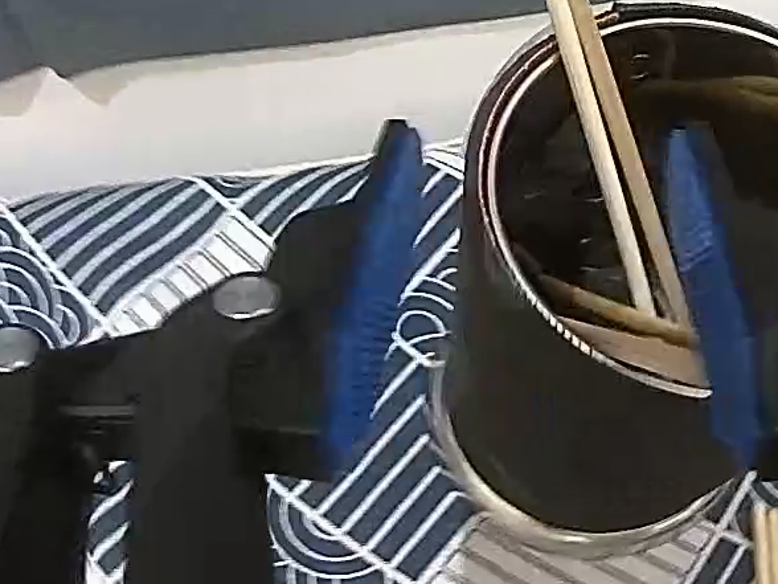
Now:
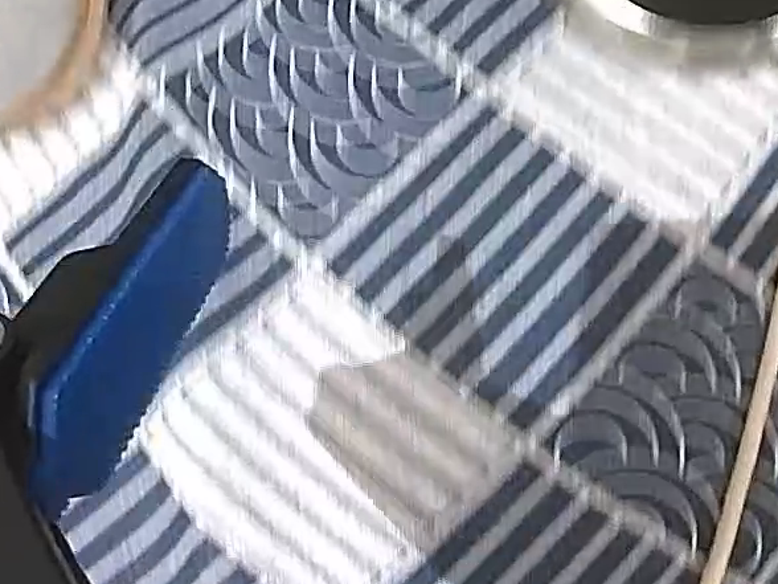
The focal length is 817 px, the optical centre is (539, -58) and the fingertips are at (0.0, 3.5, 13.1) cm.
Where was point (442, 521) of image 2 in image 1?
out of view
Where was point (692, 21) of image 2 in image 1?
[592, 530]
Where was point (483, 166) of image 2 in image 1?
out of view
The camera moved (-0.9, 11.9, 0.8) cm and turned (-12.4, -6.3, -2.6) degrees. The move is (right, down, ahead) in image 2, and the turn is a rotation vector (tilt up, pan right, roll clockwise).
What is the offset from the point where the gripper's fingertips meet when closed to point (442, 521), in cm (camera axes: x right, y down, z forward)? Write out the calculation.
Same point in image 1: out of view, so can't triangulate
Depth by eye ≈ 16.8 cm
Right of the camera ≈ -2.5 cm
Down from the camera ≈ 14.7 cm
From the fingertips = (right, down, depth) - fingertips = (-2.5, 14.7, 16.8) - (0.0, 3.5, 13.1) = (-2.5, 11.2, 3.7) cm
Between the fingers? no
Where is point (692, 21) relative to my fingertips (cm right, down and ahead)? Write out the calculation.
Same point in image 1: (592, 530)
Lens distortion: too large to triangulate
Depth by eye ≈ 24.3 cm
Right of the camera = (x - centre x) × depth / focal length = (692 - 539) × 24.3 / 817 = 4.6 cm
Down from the camera = (y - centre y) × depth / focal length = (21 - (-58)) × 24.3 / 817 = 2.3 cm
From the fingertips = (right, down, depth) - fingertips = (4.6, 2.3, 24.3) - (0.0, 3.5, 13.1) = (4.6, -1.2, 11.2) cm
Between the fingers? no
